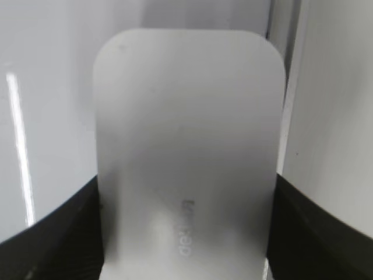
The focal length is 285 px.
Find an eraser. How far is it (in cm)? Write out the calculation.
Location: (186, 146)
Opposite edges: (97, 154), (277, 154)
Size in the image = 277 − 97 = 180 px
Physical size ≈ 6.1 cm
Depth = focal length × physical size / size in the image = 285 × 6.1 / 180 = 9.7 cm
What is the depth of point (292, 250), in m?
0.09
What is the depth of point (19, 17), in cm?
15.3
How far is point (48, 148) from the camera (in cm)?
17.4
